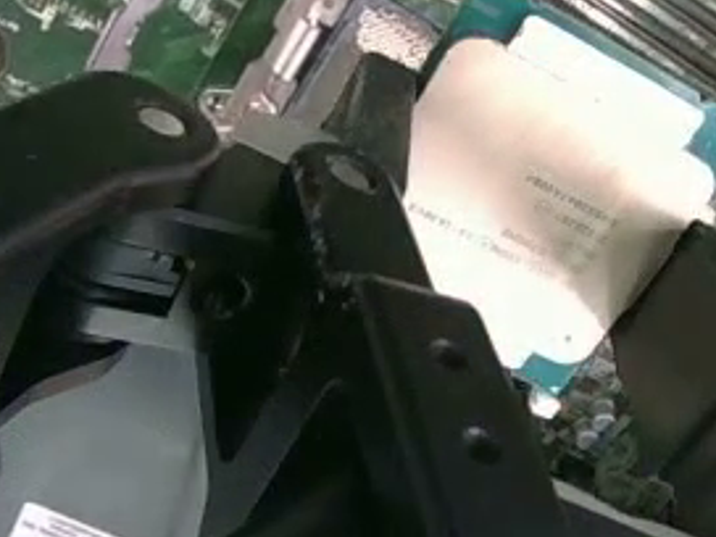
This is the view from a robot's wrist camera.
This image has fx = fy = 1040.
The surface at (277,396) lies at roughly 4 inches from the camera.
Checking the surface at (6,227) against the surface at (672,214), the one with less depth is the surface at (6,227).
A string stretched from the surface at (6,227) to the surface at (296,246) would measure 1 inch.
